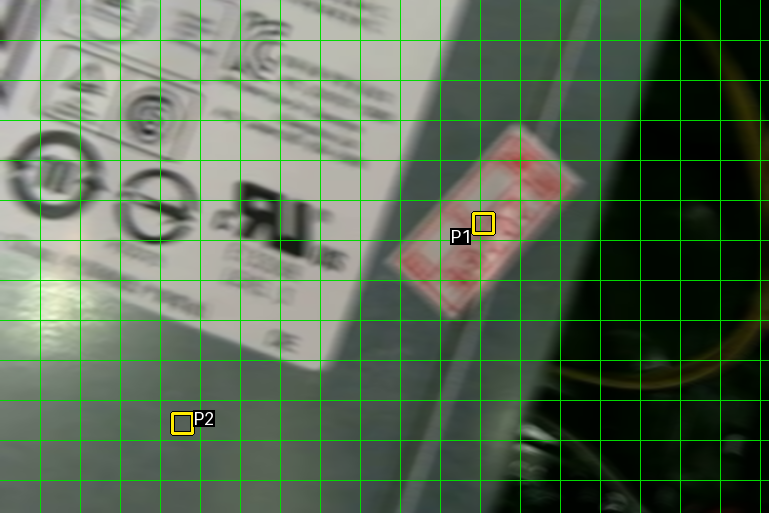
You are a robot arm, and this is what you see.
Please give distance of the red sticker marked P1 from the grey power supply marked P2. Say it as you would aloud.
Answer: three centimetres
